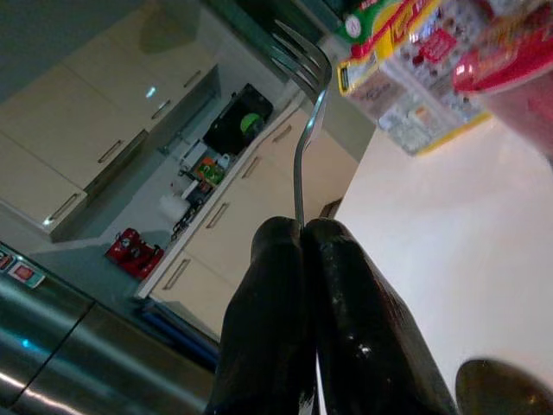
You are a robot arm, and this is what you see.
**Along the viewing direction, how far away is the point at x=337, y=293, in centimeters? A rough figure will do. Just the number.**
6

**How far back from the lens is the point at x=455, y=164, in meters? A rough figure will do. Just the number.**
0.33

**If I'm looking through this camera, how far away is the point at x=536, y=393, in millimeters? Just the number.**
159

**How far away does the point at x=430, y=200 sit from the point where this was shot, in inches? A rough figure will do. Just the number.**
13

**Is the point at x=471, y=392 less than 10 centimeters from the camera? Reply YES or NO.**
NO

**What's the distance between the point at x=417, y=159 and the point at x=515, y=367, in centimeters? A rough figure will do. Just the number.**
26

